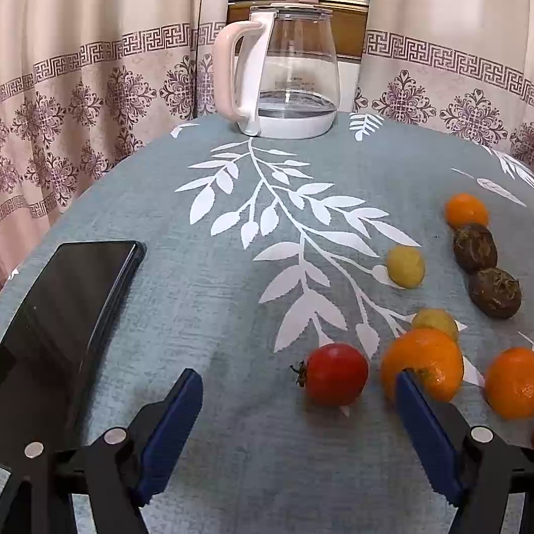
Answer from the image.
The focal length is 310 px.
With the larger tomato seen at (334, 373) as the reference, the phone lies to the left in the picture.
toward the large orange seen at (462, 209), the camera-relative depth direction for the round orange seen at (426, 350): farther
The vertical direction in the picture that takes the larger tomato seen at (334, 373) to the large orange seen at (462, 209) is up.
